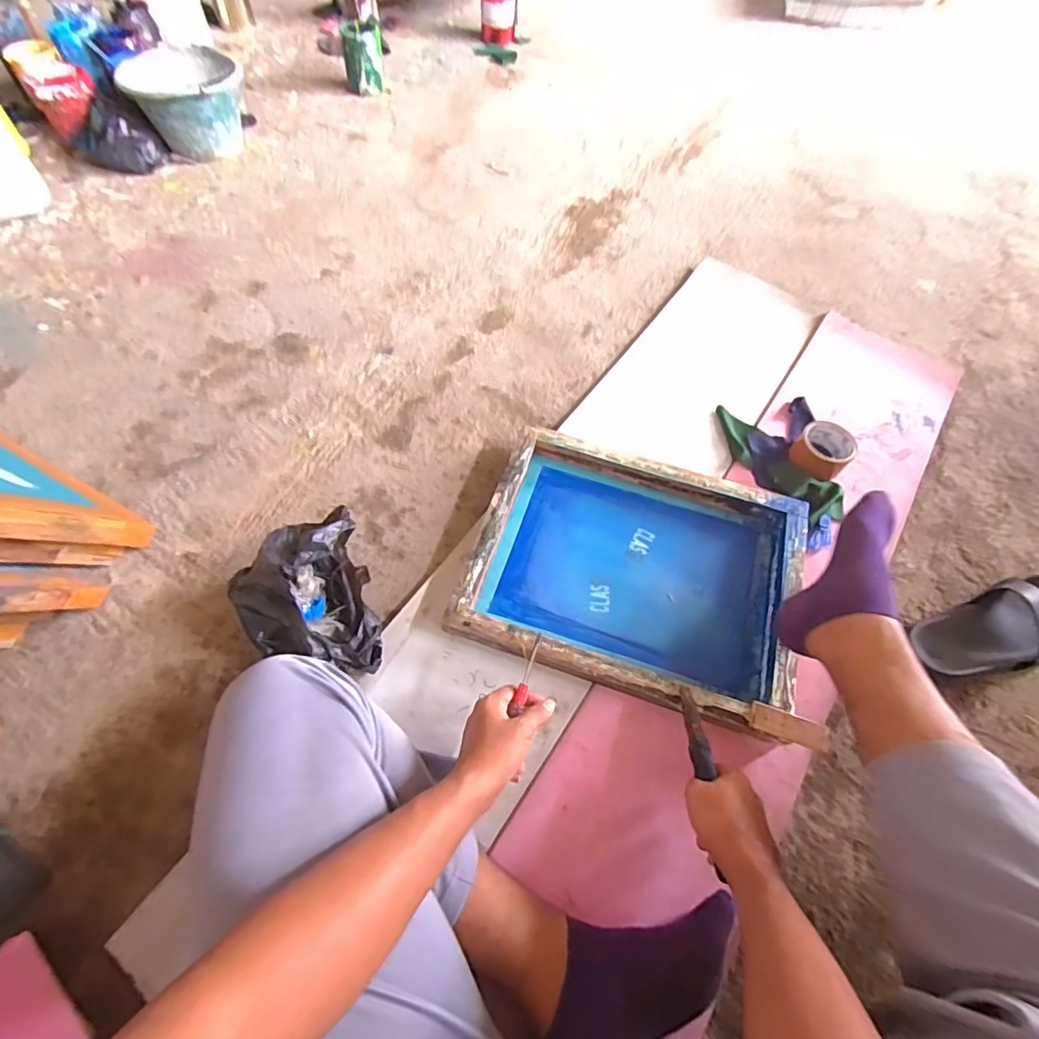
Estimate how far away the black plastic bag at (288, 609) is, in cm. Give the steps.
Opposite edges: (343, 505), (343, 671)
Physical size ≈ 21.6 cm
Size in the image = 671 − 505 = 166 px
Focal length ≈ 530 px
Depth = focal length × physical size / size in the image = 530 × 21.6 / 166 = 69.0 cm
